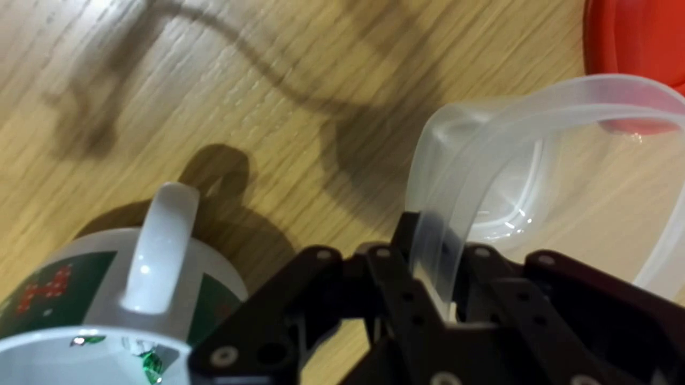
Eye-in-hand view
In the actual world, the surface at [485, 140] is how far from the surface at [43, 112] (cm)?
19.4
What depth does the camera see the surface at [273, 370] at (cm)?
8.5
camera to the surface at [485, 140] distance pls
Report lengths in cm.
13.4
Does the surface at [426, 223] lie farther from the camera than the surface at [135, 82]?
no
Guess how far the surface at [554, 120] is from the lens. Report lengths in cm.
13.1
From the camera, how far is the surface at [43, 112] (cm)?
18.2
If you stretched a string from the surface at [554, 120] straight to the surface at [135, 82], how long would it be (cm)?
17.6
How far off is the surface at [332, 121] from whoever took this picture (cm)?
20.6
